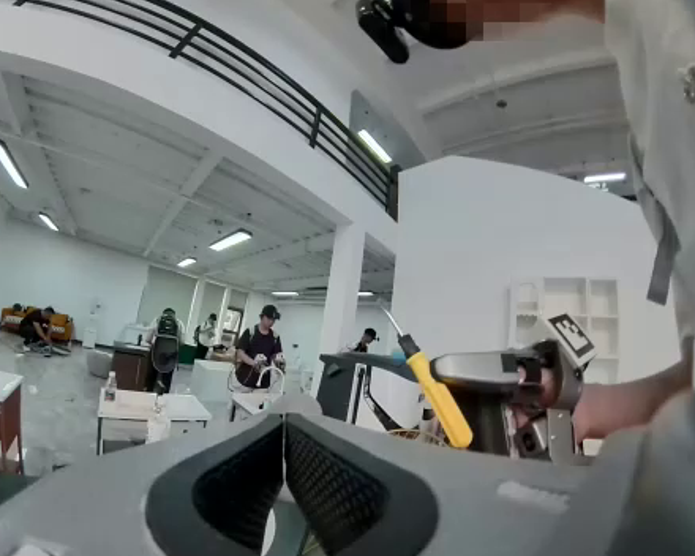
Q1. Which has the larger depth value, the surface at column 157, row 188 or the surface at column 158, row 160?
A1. surface at column 157, row 188

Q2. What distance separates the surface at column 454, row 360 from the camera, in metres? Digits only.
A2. 0.2

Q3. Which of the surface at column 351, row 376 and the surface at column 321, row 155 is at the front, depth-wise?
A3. surface at column 351, row 376

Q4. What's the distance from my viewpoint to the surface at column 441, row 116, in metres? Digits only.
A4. 4.5

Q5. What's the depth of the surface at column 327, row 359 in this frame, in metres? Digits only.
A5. 1.7

